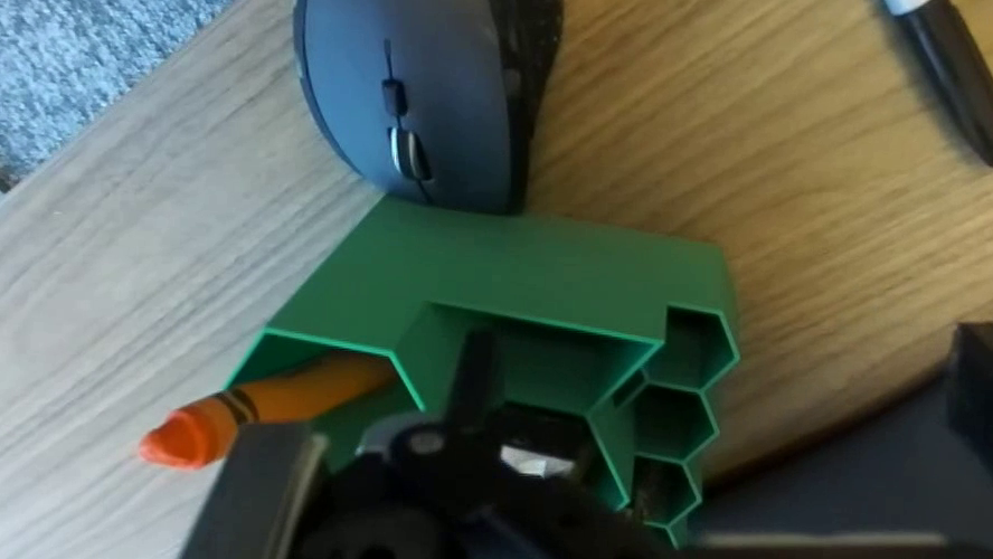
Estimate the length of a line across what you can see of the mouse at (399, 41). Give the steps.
True size ~ 6.8 cm
Opposite edges: (294, 41), (559, 41)
Size in pixels = 559 - 294 = 265 px
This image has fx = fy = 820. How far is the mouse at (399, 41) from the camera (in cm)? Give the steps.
Depth = focal length * true size / size in pixels = 820 * 6.8 / 265 = 21.0 cm
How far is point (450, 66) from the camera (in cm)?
20.0
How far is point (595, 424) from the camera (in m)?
0.202
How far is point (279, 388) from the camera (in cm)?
19.4
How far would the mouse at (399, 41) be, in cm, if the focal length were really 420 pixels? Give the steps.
Depth = focal length * true size / size in pixels = 420 * 6.8 / 265 = 10.8 cm
